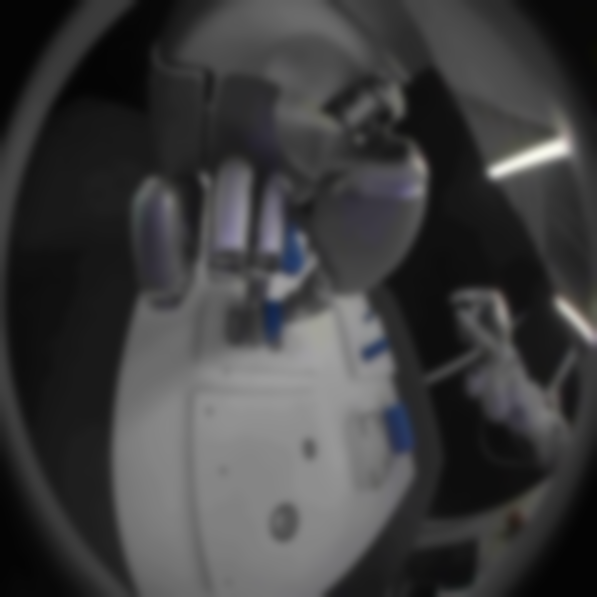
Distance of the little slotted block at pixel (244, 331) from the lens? About 5.1 in.
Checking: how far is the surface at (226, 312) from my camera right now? About 5.0 in.
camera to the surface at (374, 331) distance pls About 11.6 in.
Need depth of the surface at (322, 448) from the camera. About 4.9 in.
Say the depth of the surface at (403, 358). About 16.2 in.
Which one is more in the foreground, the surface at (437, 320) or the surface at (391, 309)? The surface at (391, 309).
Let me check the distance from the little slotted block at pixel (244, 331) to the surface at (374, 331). About 10.0 in.
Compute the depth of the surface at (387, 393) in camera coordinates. About 10.1 in.
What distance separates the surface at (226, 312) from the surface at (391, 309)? About 22.1 in.
